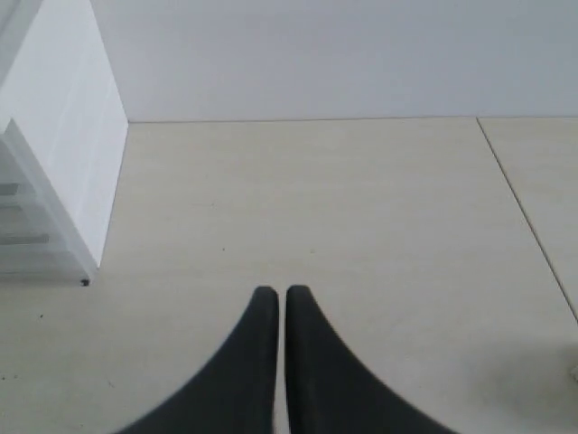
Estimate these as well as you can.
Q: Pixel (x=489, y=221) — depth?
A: 55.4 cm
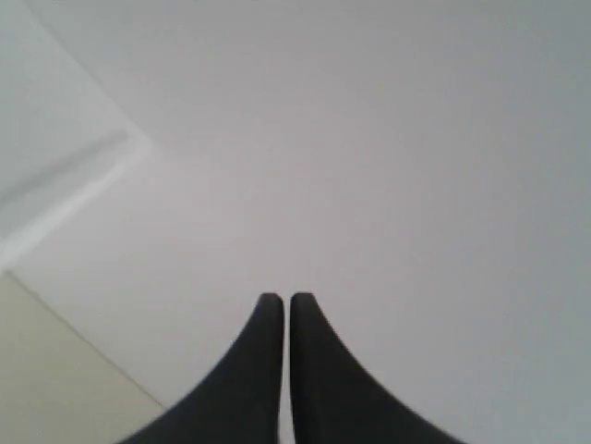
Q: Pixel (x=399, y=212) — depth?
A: 43.8 cm
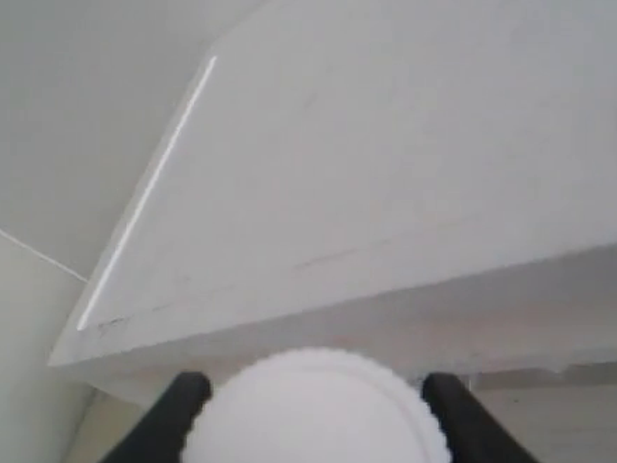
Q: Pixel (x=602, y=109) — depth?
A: 16.4 cm
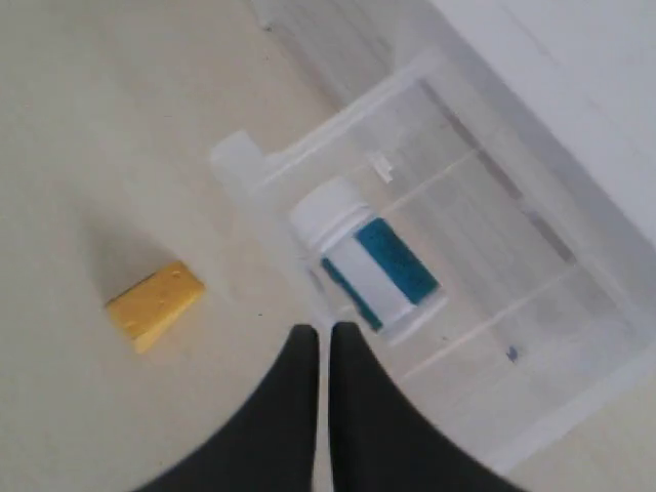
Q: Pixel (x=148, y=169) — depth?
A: 43.3 cm
